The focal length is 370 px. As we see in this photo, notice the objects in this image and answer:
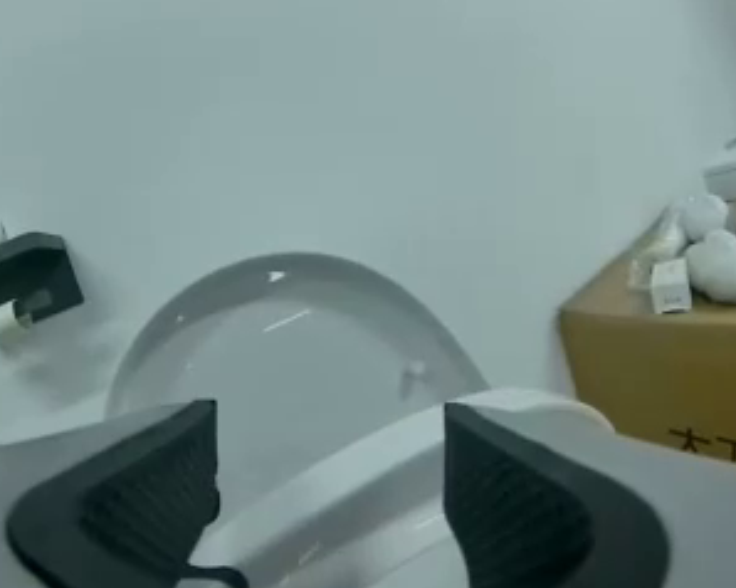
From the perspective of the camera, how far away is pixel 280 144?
51.1 centimetres

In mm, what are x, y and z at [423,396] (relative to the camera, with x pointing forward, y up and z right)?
(388, -106, 58)

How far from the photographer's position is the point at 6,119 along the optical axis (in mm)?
356

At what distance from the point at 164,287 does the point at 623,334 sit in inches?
28.64

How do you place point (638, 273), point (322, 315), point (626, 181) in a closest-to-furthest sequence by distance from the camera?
1. point (322, 315)
2. point (638, 273)
3. point (626, 181)

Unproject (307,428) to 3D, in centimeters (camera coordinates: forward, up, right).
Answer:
(35.0, -12.9, -5.5)

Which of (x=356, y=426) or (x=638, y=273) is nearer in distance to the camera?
(x=356, y=426)

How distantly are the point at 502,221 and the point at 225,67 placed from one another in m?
0.544

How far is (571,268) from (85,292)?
33.98 inches

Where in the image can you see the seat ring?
[381,475]

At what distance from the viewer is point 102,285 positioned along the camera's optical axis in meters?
0.436

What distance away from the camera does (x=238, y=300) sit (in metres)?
0.336

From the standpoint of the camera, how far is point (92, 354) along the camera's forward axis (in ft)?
1.437

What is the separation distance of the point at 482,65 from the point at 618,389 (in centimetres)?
66.9

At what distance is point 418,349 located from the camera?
38.8 cm

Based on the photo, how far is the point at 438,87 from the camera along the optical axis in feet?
1.985

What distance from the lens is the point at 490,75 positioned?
0.647 meters

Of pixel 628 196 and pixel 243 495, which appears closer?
pixel 243 495
